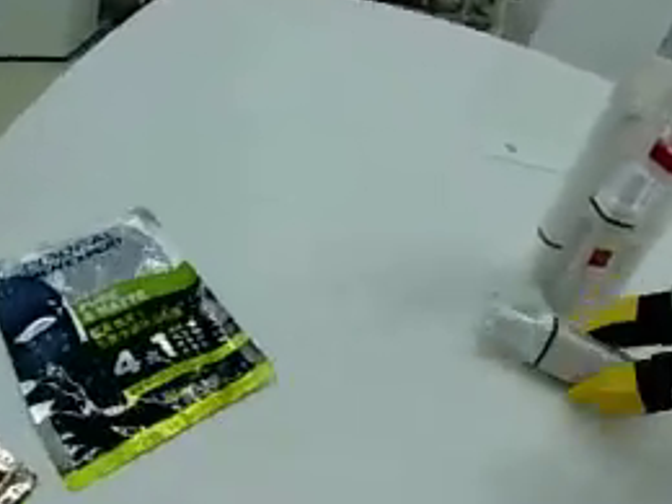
- dist the point at (x=143, y=453) to the green packet seen at (x=130, y=347) (inches): 2.3
- the point at (x=489, y=502) distance from lens (inches): 9.0
- the point at (x=479, y=164) compared to the green packet seen at (x=130, y=347), nearer: green packet seen at (x=130, y=347)
- depth reading for the point at (x=440, y=27) (inches): 38.0
